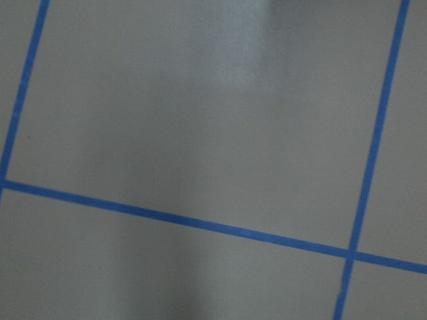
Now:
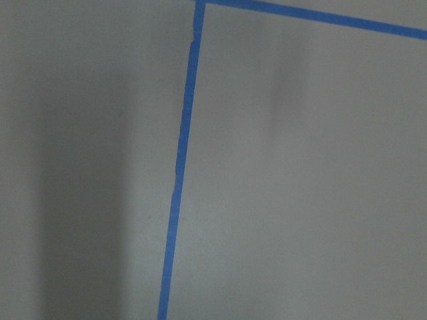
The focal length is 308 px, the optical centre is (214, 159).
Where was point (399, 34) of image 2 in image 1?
out of view
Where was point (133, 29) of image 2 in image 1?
[290, 282]
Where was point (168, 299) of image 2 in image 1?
out of view
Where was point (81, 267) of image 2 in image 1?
out of view
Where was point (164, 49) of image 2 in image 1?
[315, 300]
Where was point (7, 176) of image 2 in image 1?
out of view
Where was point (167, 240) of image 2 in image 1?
out of view
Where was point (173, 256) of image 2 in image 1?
out of view
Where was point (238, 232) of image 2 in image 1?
out of view
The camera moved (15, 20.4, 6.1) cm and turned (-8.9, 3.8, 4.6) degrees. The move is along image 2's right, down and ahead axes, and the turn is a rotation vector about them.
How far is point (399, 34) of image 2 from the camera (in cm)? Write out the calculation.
Match in image 1: out of view, so can't triangulate
Estimated depth ≈ 32.7 cm
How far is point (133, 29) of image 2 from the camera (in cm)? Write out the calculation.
Match in image 1: (290, 282)
Lens distortion: small
Without the rotation = (290, 282) rotated by (8.9, -3.8, -4.6) degrees = (273, 223)
Shift in y = 223 − 29 = 194 px
Pixels from centre = 223 − 159 = 64 px
Depth = (focal length × move down − pixels from centre × move ahead) ÷ shift = (308 × 20.4 − 64 × 6.1) ÷ 194 = (6283.2 − 390.4) ÷ 194 = 5892.8 ÷ 194 = 30.4 cm
